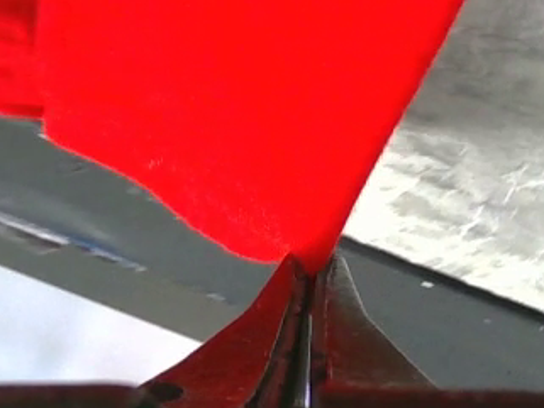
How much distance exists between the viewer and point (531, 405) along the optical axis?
0.106 feet

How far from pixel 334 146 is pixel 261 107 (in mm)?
21

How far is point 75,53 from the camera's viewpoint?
0.181 meters

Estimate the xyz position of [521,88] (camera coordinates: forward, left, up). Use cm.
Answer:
(15.3, -5.9, 2.7)

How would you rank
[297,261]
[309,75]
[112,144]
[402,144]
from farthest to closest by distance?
1. [112,144]
2. [402,144]
3. [309,75]
4. [297,261]

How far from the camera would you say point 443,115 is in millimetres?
168

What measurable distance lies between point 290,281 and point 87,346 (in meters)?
0.297

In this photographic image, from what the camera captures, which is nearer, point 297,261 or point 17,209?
point 297,261

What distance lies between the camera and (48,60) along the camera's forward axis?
0.186 meters

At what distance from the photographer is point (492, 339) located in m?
0.241

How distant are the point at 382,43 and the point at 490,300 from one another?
0.117m

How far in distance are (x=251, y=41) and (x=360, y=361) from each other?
0.094 m

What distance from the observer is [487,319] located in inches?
9.17

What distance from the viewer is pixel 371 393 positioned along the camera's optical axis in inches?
1.34

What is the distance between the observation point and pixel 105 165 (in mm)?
221

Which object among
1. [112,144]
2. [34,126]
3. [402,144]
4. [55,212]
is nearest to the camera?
[402,144]

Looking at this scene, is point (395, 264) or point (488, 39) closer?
point (488, 39)

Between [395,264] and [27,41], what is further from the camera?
[395,264]

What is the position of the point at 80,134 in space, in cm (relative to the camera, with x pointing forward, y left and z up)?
(21.0, 5.8, 2.1)

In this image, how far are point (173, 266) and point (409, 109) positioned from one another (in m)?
0.140

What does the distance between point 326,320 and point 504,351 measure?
166 millimetres

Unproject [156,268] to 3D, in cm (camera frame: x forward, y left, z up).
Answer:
(28.2, 4.7, -2.6)

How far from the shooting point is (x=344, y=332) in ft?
0.320
